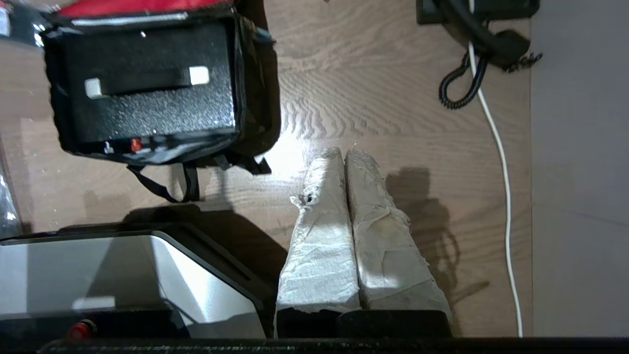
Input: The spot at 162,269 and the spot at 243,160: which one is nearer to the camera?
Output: the spot at 162,269
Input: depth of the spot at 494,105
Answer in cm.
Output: around 61.9 centimetres
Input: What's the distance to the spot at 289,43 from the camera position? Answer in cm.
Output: around 62.8 centimetres
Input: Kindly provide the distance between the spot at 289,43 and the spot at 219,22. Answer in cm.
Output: around 17.6 centimetres
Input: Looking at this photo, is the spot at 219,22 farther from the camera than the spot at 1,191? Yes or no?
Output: no
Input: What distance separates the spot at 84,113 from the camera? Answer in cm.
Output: around 50.0 centimetres
